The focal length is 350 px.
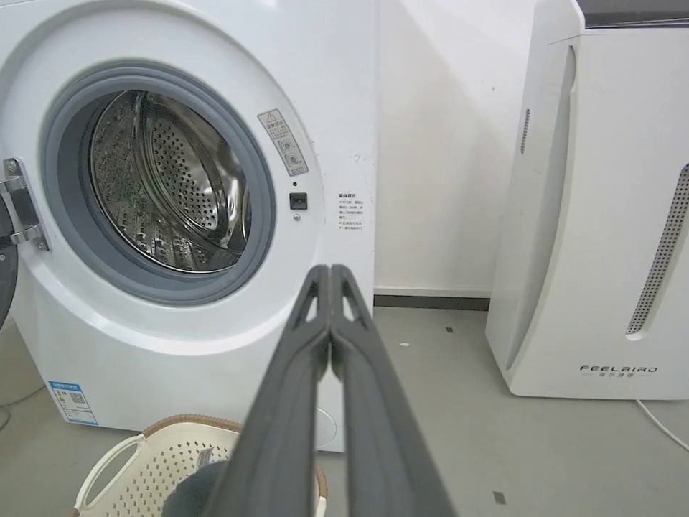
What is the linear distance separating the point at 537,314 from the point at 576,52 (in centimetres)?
42.7

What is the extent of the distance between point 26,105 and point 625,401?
1.160 meters

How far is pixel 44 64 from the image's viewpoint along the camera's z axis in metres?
0.397

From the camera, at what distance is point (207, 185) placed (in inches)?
32.94

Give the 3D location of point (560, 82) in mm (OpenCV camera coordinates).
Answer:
(322, -262, 531)

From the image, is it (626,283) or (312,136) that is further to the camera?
(626,283)

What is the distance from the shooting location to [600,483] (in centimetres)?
59.0

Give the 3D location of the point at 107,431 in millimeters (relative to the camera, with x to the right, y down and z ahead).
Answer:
(-480, 351, 680)

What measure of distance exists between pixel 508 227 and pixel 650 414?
45.7cm

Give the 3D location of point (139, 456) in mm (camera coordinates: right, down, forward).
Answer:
(-300, 290, 495)

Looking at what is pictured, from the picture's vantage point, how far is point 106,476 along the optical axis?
44.9cm

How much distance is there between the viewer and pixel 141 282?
1.745ft

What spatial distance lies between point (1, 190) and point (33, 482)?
523 mm

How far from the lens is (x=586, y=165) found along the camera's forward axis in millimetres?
535

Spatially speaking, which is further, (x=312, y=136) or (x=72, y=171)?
(x=72, y=171)

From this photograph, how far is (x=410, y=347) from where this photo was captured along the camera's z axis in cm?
92.5

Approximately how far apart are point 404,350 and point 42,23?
899 millimetres

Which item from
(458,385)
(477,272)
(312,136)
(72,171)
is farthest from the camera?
(477,272)

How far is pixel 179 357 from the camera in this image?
0.551m

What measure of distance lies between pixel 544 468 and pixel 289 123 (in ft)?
2.291

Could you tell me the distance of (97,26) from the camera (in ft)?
1.230

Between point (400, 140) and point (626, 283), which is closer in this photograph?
point (626, 283)

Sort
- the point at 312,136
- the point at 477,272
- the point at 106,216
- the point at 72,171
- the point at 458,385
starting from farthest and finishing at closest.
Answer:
the point at 477,272, the point at 458,385, the point at 106,216, the point at 72,171, the point at 312,136
